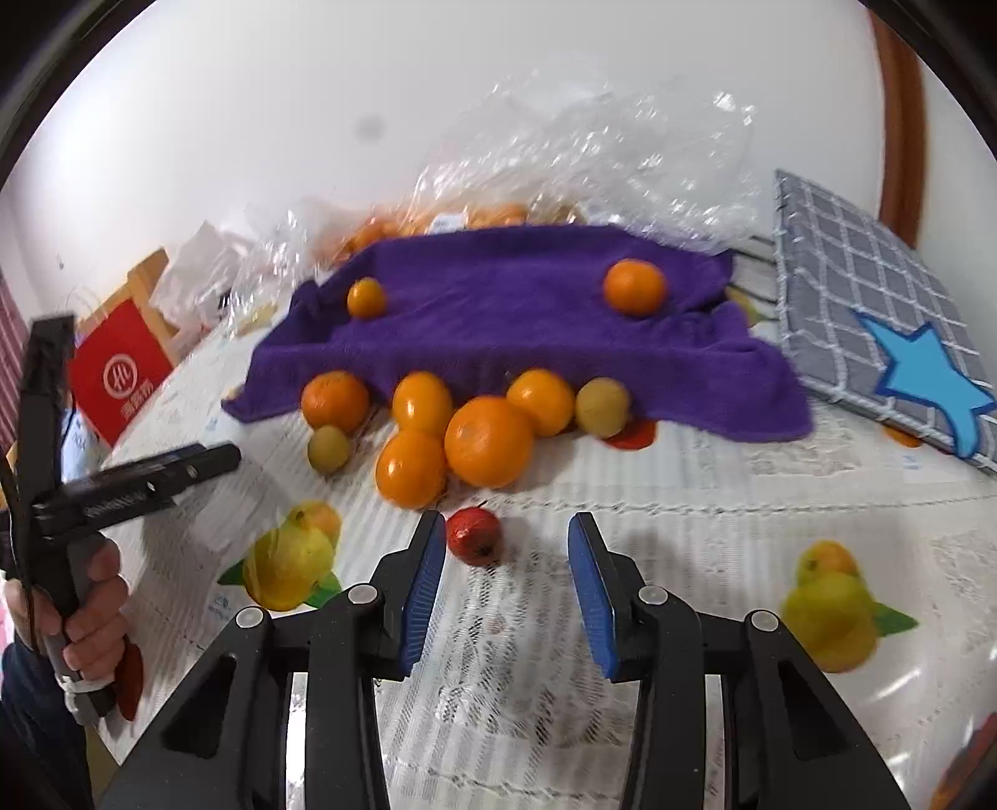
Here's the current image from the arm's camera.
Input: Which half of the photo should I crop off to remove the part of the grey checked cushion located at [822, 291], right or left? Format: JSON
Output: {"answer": "right"}
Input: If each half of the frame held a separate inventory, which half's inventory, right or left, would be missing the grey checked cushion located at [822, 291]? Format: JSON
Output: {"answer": "left"}
